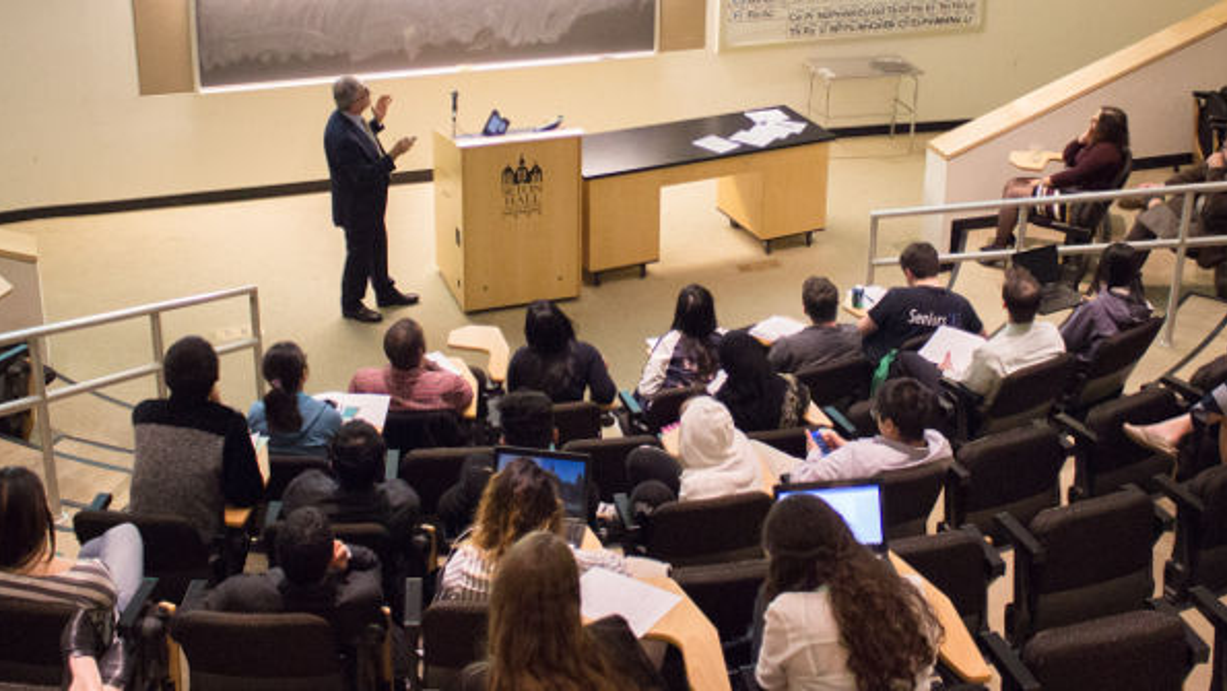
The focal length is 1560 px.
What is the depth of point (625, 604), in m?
4.20
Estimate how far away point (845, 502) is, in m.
4.69
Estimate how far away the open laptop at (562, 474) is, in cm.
503.5
